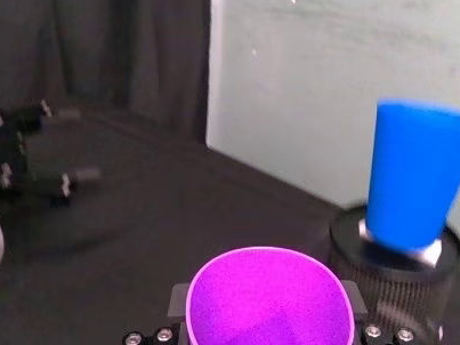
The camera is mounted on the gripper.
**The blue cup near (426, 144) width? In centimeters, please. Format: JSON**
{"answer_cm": 5.0}

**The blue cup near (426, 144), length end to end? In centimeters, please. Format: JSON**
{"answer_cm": 9.3}

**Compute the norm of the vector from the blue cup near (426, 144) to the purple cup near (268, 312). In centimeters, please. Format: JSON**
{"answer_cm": 13.7}

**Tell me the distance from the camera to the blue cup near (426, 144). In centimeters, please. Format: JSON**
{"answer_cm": 24.4}

